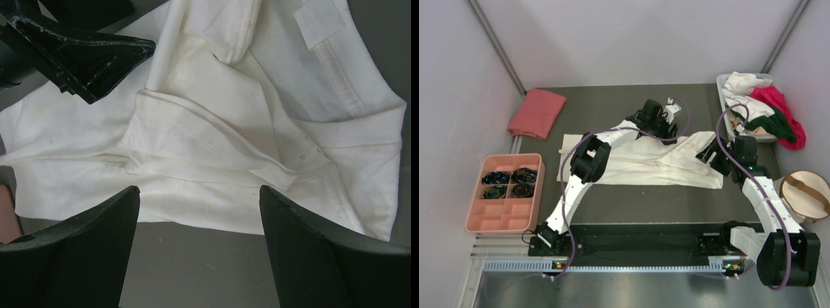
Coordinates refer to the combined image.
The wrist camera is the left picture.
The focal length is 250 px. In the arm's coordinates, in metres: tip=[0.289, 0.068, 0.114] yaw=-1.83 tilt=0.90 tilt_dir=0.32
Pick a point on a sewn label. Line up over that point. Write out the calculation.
Sewn label: pixel (319, 25)
Where the gripper would land: (247, 170)
Offset right in the picture ≈ 0.043 m
Offset up in the picture ≈ 0.111 m
Picture right, in the arm's axes = (cos(yaw), sin(yaw)) = (cos(-1.83), sin(-1.83)) = (-0.256, -0.967)
Picture up, in the arm's axes = (-sin(yaw), cos(yaw)) = (0.967, -0.256)
Move = offset right · picture right + offset up · picture up = 0.043 · (-0.256, -0.967) + 0.111 · (0.967, -0.256) = (0.096, -0.070) m
Target = tip + move = (0.289, 0.068) + (0.096, -0.070) = (0.385, -0.002) m
Length of the move = √(0.096² + (-0.070)²) = 0.119 m
Lined up before the move (within 0.02 m)? 0.119 ≥ 0.02, so no
